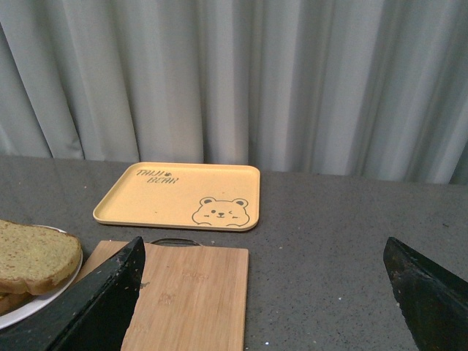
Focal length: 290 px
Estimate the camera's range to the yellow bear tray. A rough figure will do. About 607 mm.
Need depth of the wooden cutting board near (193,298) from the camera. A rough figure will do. Approximately 373 mm.
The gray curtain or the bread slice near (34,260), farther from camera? I think the gray curtain.
